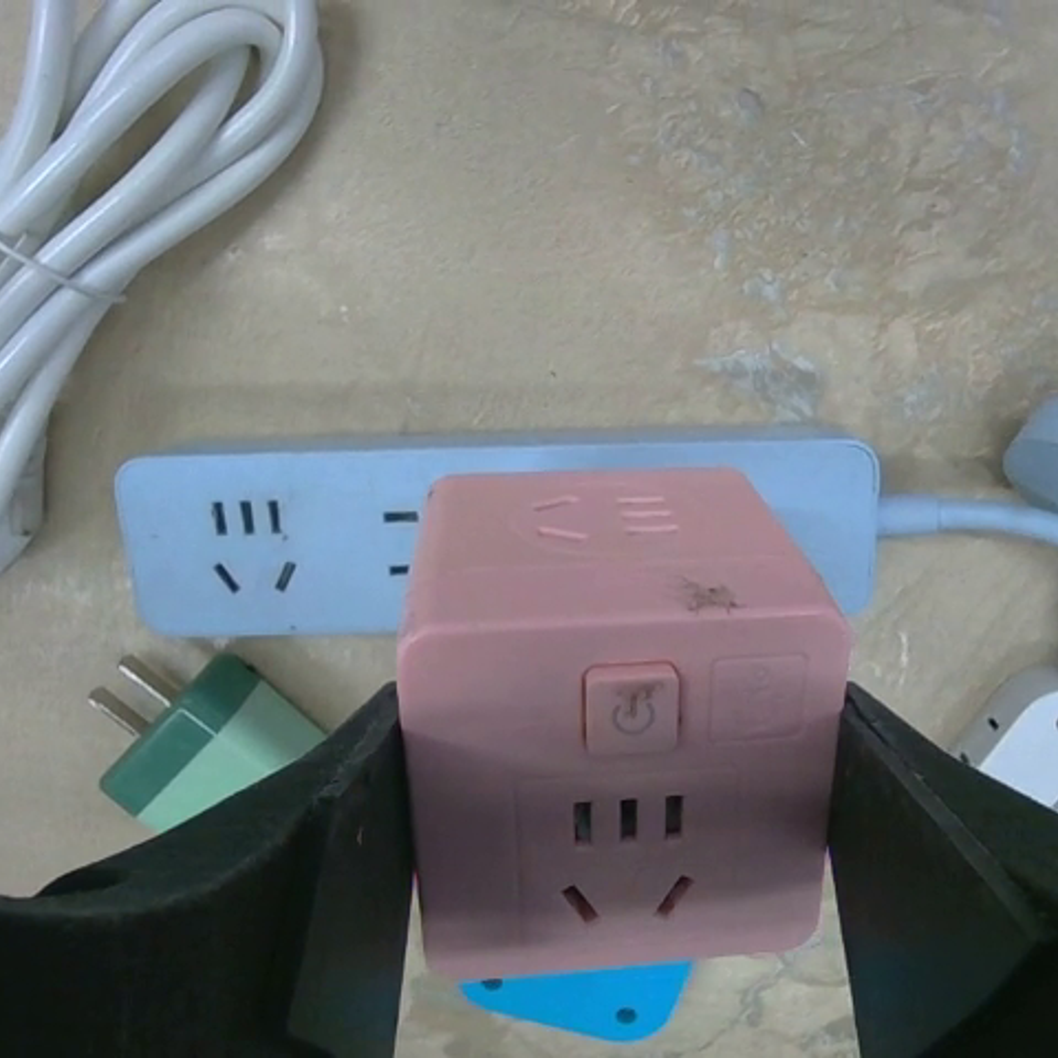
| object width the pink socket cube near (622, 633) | 6 cm. |
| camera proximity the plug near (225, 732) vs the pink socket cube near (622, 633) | The pink socket cube. |
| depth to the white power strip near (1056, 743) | 25 cm. |
